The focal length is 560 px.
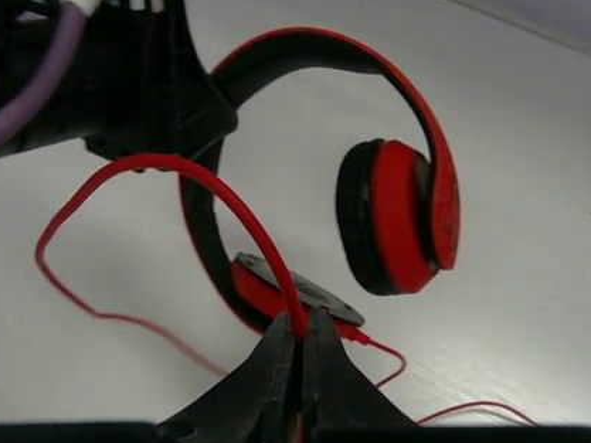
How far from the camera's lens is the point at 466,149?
0.581 metres

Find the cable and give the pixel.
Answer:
(173, 164)

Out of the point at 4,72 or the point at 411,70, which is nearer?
the point at 4,72

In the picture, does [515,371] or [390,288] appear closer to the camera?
[390,288]

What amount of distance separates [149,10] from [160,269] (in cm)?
31.2

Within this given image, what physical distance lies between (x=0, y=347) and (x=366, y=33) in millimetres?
506

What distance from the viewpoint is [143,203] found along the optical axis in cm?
57.3

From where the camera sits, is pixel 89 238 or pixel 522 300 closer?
pixel 522 300

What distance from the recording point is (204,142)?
353 millimetres

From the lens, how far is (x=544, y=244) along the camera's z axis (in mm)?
528

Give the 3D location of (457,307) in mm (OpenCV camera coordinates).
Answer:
(149, 80, 505)

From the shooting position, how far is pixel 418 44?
0.649 meters

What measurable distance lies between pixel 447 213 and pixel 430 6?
465mm

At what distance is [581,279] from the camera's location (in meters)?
0.509

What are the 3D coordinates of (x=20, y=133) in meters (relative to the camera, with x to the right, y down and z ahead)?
(-0.116, -0.037, 0.245)

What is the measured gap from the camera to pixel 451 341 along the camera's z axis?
49.1cm

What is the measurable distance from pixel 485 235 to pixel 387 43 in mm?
261

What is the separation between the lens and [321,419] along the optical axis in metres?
0.077
